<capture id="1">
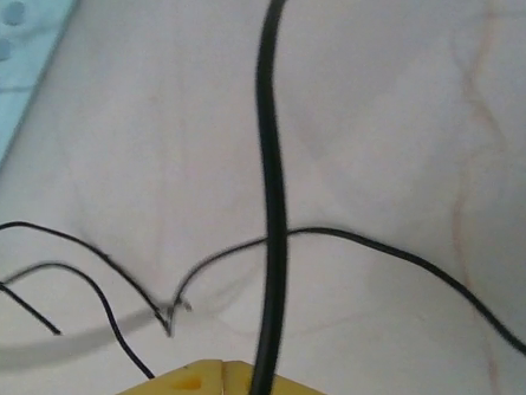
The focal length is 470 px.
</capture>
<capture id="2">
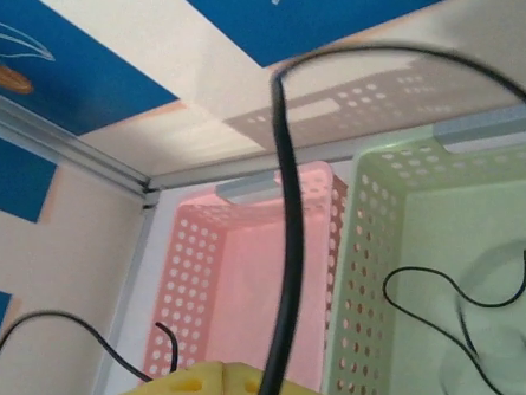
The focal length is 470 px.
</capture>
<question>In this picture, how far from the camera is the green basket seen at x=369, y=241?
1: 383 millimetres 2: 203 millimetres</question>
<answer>1</answer>
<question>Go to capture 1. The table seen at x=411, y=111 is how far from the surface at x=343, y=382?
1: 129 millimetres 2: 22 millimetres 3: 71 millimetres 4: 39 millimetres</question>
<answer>3</answer>
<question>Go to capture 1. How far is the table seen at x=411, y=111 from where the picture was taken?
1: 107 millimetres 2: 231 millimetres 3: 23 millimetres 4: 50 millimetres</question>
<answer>1</answer>
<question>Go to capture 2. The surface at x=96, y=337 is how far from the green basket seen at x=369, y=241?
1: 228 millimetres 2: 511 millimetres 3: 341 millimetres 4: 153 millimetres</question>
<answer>2</answer>
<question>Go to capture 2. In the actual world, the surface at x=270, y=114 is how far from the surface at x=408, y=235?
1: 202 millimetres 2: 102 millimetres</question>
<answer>1</answer>
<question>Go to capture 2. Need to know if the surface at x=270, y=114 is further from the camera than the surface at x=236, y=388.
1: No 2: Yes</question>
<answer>2</answer>
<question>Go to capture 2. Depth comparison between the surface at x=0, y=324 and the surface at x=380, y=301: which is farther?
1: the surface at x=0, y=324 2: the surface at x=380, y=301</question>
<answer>1</answer>
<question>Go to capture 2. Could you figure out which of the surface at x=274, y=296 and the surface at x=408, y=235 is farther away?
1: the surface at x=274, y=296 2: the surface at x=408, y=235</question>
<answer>1</answer>
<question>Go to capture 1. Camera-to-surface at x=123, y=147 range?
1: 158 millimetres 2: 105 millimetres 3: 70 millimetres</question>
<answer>1</answer>
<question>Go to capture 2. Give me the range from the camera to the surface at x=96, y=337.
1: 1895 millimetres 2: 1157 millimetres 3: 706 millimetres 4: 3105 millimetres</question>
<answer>3</answer>
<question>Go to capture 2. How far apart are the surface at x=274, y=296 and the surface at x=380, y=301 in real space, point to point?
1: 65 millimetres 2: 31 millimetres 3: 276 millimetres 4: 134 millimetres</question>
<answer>4</answer>
